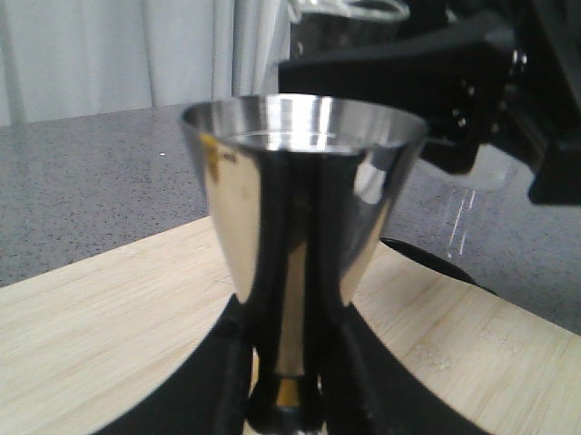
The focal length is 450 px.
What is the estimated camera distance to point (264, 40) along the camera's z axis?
0.791 m

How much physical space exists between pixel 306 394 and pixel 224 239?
0.041 meters

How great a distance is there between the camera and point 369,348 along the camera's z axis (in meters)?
0.087

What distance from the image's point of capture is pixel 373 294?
282mm

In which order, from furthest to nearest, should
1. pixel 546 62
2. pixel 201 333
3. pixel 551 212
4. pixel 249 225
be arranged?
1. pixel 551 212
2. pixel 201 333
3. pixel 546 62
4. pixel 249 225

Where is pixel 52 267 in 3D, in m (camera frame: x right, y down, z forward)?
(-0.156, 0.045, 0.295)

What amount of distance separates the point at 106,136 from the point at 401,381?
515 mm

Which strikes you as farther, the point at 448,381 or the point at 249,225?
the point at 448,381

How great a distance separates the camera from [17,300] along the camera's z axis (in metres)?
0.238

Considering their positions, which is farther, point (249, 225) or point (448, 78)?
point (448, 78)

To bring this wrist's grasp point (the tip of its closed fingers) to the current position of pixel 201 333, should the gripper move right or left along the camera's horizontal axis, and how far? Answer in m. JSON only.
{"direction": "left", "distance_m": 0.046}

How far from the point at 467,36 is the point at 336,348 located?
10.3 centimetres

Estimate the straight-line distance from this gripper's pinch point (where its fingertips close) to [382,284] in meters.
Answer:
0.188

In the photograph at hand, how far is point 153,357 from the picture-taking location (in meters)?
0.216

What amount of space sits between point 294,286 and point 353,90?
9.8 cm

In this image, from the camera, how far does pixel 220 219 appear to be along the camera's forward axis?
0.081 meters

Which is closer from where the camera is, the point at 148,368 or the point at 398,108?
the point at 398,108

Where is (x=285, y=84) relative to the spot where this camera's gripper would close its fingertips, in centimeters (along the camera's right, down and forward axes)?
(-0.2, -7.5, 4.6)

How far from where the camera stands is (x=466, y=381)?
8.88 inches

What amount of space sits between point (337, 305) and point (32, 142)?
0.492m

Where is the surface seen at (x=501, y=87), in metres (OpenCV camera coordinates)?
(0.065, -0.035, 0.140)

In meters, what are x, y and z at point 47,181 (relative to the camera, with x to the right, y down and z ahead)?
(-0.218, -0.016, 0.404)

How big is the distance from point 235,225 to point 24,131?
0.521 meters

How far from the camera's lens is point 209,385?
2.86 inches

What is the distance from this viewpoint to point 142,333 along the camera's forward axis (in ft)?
0.754

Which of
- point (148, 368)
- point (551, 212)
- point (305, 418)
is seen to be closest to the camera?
point (305, 418)

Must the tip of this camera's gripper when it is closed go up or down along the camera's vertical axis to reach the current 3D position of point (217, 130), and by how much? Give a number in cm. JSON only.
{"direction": "up", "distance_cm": 4.8}
